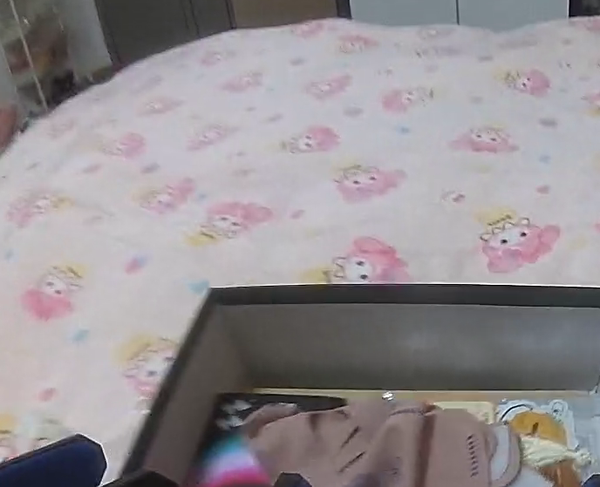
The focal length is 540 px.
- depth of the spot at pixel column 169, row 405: 33.8 centimeters.
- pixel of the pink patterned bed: column 540, row 139
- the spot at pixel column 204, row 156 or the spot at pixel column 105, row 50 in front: The spot at pixel column 204, row 156.
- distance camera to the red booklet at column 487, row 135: Not in frame.
